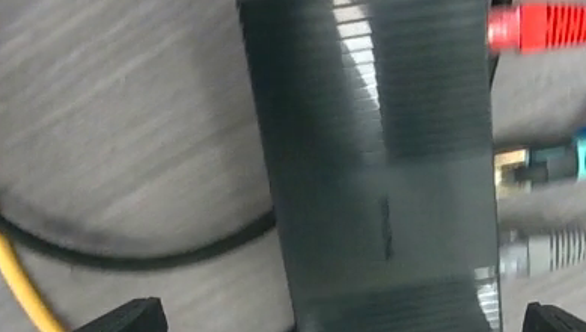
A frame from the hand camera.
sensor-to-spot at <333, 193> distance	186mm
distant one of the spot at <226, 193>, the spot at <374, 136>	the spot at <226, 193>
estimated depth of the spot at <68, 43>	221mm
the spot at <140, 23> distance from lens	220mm
